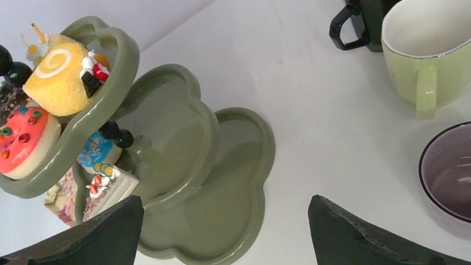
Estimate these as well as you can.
[request] Turned a quarter turn clockwise, would the cake slice @ (108, 186) sit above the black mug @ (364, 15) in the picture? Format: JSON
[reply] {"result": "yes"}
[request] To tow the yellow swirl roll @ (66, 77) farther from the black mug @ (364, 15), which way should the robot drag it, left or right? Format: JSON
[reply] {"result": "left"}
[request] If I crop a thin strip at a time from the right side, which of the green mug @ (437, 34) or the pink donut @ (23, 140) stays in the picture longer? Format: JSON
[reply] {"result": "the pink donut"}
[request] In a frame centered on the yellow swirl roll @ (66, 77) with image x pointing right, is the x coordinate of the green mug @ (437, 34) positive or negative? Format: JSON
[reply] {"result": "positive"}
